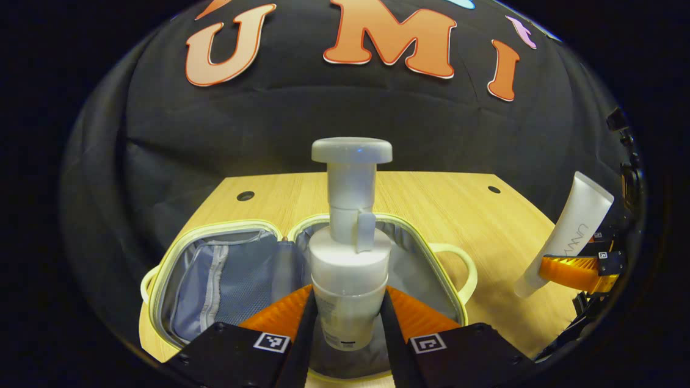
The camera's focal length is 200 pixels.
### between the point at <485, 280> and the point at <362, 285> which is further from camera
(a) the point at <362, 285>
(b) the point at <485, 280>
(b)

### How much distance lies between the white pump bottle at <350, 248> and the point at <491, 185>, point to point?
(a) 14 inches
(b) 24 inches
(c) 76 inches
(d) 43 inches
(a)

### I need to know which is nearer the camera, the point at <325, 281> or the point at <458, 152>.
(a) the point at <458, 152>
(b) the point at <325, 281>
(b)

